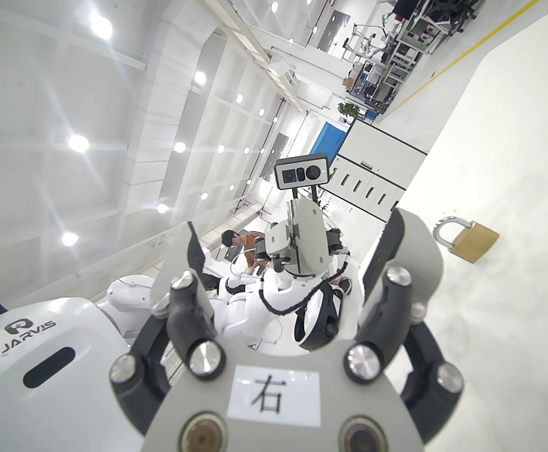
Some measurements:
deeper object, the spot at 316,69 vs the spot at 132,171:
the spot at 316,69
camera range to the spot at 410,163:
1.75 meters
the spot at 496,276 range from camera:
0.20 meters
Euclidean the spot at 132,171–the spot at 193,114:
1.51 meters
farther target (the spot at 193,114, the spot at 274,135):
the spot at 274,135
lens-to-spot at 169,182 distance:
4.22 meters
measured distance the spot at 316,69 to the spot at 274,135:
1.97 meters
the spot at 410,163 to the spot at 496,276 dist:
1.90 meters
